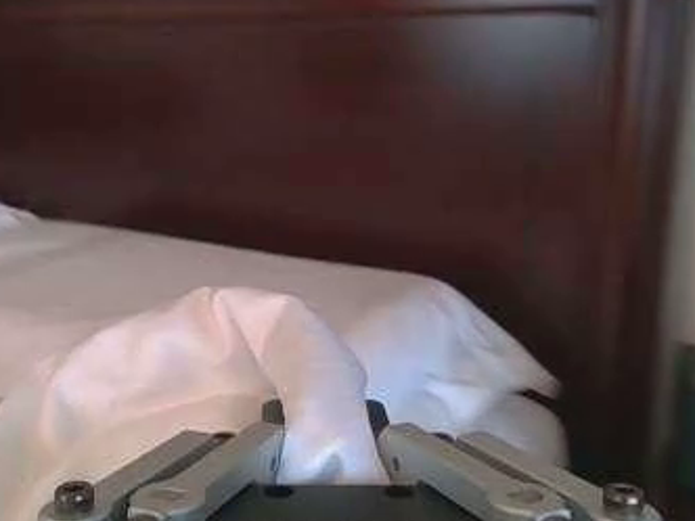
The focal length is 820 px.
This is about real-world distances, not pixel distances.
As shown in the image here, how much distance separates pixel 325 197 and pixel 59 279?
347mm

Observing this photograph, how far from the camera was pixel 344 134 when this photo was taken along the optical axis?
1012 mm

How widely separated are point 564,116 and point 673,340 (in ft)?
0.884

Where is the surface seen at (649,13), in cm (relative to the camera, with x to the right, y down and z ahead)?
(28.7, -23.7, 79.7)

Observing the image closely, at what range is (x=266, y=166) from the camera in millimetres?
1082

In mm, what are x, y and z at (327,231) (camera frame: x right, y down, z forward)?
(-28, -38, 1054)

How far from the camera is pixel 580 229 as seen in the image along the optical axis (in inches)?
34.71

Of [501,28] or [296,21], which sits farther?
[296,21]

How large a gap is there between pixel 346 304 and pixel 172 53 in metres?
0.525

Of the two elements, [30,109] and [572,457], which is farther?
[30,109]

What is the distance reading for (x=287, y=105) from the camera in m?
1.044

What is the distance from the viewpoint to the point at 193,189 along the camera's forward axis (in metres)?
1.156

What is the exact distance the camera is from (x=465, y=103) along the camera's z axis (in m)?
0.926

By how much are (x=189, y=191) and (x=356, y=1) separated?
0.371m

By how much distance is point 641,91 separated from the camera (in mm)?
813

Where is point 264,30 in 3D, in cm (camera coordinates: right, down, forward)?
(-10.7, -29.6, 103.8)

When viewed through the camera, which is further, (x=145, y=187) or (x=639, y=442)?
(x=145, y=187)

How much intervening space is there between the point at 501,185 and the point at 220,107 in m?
0.404

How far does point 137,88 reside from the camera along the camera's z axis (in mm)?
1168

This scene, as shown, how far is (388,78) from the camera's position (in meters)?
0.966

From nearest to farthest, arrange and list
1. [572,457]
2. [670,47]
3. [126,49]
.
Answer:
[670,47] → [572,457] → [126,49]

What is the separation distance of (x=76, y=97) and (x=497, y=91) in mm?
673

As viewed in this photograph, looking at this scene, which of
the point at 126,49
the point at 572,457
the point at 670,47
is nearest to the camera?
the point at 670,47
